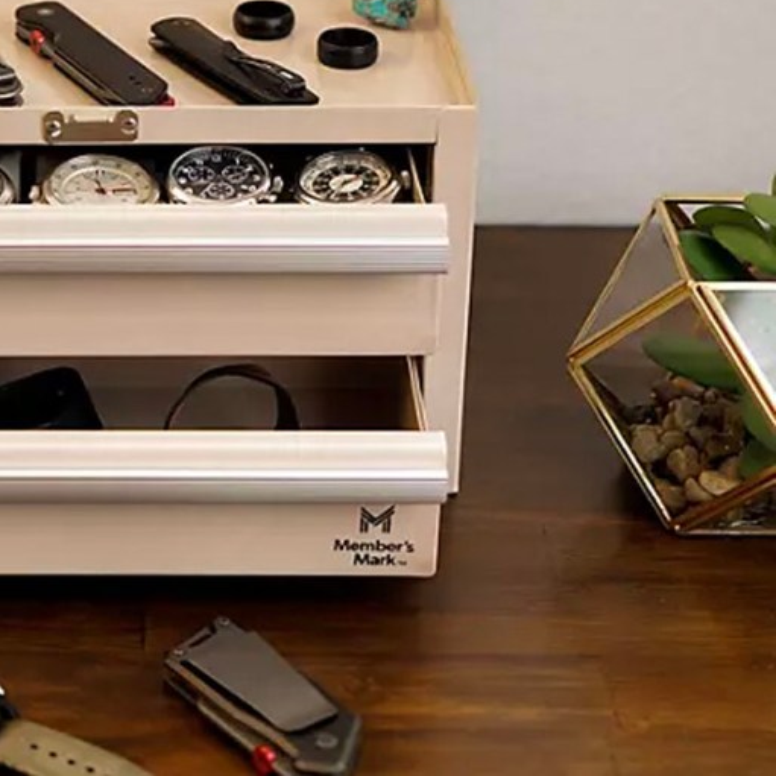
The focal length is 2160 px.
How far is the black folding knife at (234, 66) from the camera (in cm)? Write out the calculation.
Edges: (152, 24), (309, 106)
Actual size parallel to the image plane: about 8.1 cm
Size in pixels = sqrt((309 - 152)^2 + (106 - 24)^2) = 177 px
Depth = focal length * actual size / size in pixels = 2160 * 8.1 / 177 = 98.8 cm
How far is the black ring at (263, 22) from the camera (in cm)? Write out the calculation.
Edges: (232, 19), (295, 19)
Actual size parallel to the image plane: about 3.1 cm
Size in pixels = 295 - 232 = 63 px
Depth = focal length * actual size / size in pixels = 2160 * 3.1 / 63 = 106.3 cm
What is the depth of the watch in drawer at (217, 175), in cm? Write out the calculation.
Edges: (166, 181), (282, 181)
Actual size parallel to the image plane: about 5.2 cm
Size in pixels = 282 - 166 = 116 px
Depth = focal length * actual size / size in pixels = 2160 * 5.2 / 116 = 96.8 cm
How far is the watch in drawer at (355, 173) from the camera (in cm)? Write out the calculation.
Edges: (295, 185), (402, 182)
Actual size parallel to the image plane: about 4.8 cm
Size in pixels = sqrt((402 - 295)^2 + (185 - 182)^2) = 107 px
Depth = focal length * actual size / size in pixels = 2160 * 4.8 / 107 = 96.9 cm
